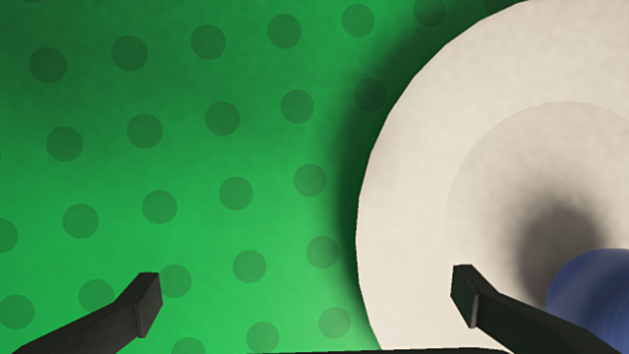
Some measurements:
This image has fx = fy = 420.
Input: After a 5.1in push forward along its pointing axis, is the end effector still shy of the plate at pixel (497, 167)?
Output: No.
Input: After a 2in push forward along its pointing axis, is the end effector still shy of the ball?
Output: No.
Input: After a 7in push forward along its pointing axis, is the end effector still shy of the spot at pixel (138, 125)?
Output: No.
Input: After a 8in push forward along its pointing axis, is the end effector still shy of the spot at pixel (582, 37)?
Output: No.
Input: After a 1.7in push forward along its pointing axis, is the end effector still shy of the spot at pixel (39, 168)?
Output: Yes.
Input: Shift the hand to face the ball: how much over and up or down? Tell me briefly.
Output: Roughly 5.3in to the right and 1.0in down.
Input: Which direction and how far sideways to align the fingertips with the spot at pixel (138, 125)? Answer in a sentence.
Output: I'd say 3.4in to the left.
